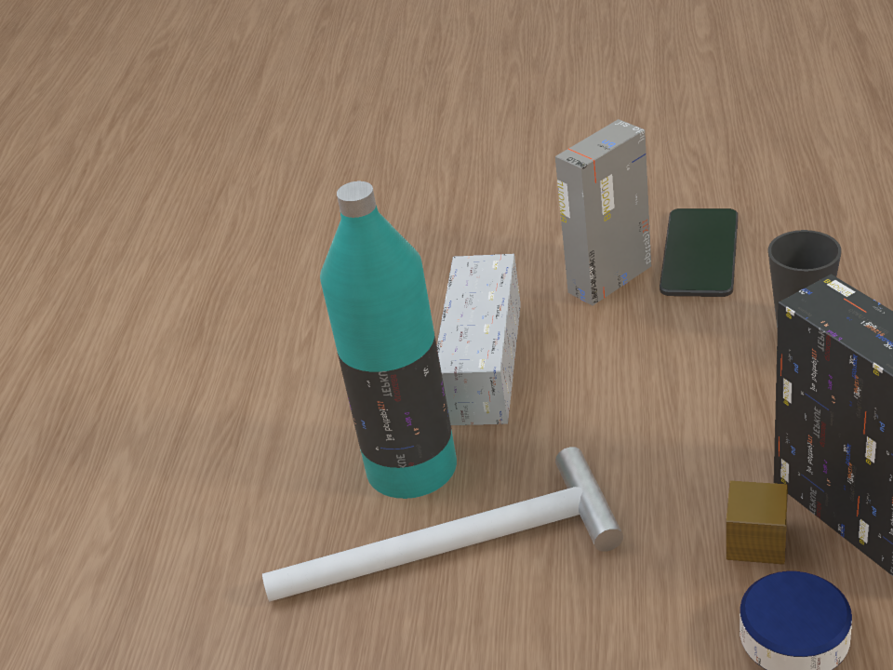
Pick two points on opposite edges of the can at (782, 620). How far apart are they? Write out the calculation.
True size ≈ 8.4 cm
Opposite edges: (739, 620), (851, 620)
Size in pixels = 851 - 739 = 112 px
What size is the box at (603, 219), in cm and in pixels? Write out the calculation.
True size ≈ 18.1 cm
Opposite edges: (599, 130), (607, 295)
Size in pixels = sqrt((607 - 599)^2 + (295 - 130)^2) = 165 px
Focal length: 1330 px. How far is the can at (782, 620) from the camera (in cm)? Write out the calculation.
Distance from the camera = focal length * true size / size in pixels = 1330 * 8.4 / 112 = 99.8 cm
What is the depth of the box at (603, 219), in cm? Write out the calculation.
Distance from the camera = focal length * true size / size in pixels = 1330 * 18.1 / 165 = 145.9 cm
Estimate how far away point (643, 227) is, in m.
1.43
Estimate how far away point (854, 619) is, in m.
1.06
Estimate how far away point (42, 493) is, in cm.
131.3
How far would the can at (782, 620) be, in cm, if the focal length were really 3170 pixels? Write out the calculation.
Distance from the camera = focal length * true size / size in pixels = 3170 * 8.4 / 112 = 237.8 cm
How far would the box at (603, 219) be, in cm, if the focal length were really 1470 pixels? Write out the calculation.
Distance from the camera = focal length * true size / size in pixels = 1470 * 18.1 / 165 = 161.3 cm
